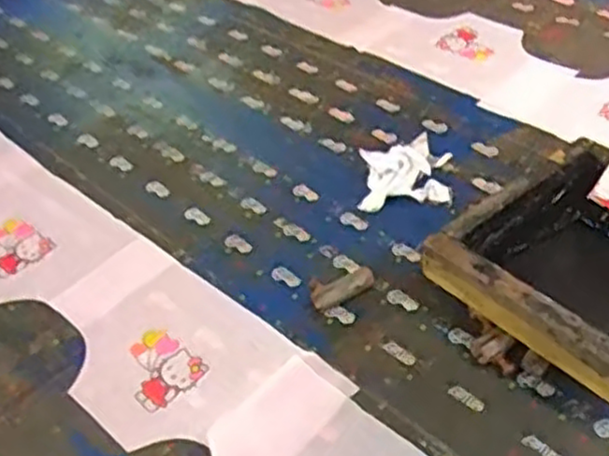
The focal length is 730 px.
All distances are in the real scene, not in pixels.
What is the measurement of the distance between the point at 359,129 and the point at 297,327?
31.6 centimetres

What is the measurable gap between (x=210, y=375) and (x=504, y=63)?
23.93 inches

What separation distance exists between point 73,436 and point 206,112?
48.4 cm

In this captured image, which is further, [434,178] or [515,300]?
[434,178]

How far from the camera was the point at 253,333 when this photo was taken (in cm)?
70.9

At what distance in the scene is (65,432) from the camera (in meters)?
0.679

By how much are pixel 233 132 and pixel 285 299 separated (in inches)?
11.76

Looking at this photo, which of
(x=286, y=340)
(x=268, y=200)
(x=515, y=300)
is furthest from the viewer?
(x=268, y=200)

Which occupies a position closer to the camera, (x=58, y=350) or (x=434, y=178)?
(x=58, y=350)

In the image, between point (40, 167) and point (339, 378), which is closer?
point (339, 378)

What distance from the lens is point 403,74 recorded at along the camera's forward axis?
99.9 cm

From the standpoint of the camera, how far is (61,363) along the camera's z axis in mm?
731

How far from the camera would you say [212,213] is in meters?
0.868

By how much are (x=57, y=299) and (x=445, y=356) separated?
39.9 cm

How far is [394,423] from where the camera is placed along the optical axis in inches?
24.40

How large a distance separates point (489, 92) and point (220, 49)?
419 millimetres

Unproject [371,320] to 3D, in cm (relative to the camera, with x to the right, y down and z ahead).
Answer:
(6.5, 8.9, 70.2)

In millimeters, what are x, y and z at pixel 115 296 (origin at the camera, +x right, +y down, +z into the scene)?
(-192, 71, 779)

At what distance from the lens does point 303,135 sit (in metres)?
0.944

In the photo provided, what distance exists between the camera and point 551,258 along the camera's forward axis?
0.696 meters

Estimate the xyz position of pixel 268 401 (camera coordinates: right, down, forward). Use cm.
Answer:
(-3.1, 15.3, 65.1)

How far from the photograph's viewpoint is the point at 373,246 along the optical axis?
2.579 feet

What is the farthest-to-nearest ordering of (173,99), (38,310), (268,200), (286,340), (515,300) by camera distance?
1. (173,99)
2. (268,200)
3. (38,310)
4. (286,340)
5. (515,300)
